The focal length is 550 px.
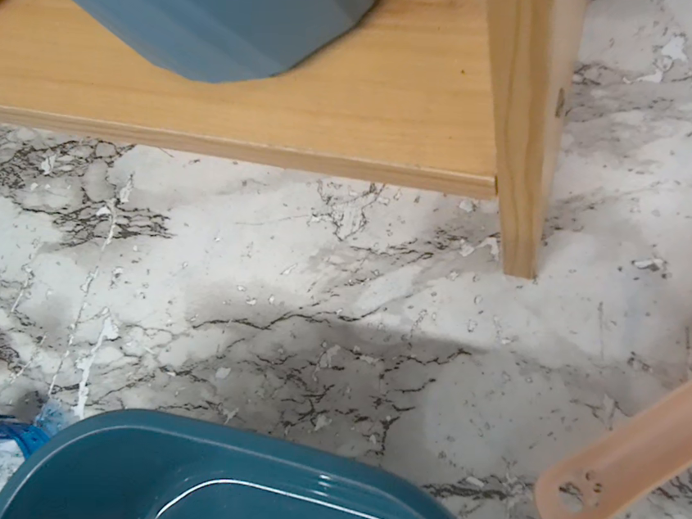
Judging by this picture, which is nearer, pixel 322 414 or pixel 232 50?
pixel 232 50

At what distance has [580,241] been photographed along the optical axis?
0.216m

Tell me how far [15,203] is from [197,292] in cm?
12.6

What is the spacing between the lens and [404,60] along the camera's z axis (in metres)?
0.176

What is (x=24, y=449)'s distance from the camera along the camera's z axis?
0.776 feet

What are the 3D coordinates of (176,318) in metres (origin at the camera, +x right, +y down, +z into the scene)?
(-0.076, 0.026, 0.257)

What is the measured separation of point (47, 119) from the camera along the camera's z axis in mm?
215

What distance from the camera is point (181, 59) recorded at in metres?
0.175

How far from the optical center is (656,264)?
8.06 inches

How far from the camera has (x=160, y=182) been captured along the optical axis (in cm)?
28.7

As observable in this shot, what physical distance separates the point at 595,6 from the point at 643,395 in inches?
6.47

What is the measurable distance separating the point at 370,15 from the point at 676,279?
0.143m

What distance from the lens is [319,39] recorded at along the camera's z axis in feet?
0.574

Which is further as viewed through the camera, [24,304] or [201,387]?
[24,304]

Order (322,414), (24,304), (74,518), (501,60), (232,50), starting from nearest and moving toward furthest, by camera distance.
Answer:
(501,60), (232,50), (74,518), (322,414), (24,304)

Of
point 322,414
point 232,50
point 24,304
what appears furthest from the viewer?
point 24,304

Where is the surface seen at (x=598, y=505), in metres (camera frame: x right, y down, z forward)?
(0.081, 0.074, 0.165)

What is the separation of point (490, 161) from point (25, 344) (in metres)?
0.238

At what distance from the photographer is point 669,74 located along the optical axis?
230mm

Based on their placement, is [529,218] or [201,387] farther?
[201,387]

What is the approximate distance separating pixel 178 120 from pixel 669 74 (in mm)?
199

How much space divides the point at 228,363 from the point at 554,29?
184 mm

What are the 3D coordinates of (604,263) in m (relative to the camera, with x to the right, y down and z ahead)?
(0.103, 0.002, 0.210)
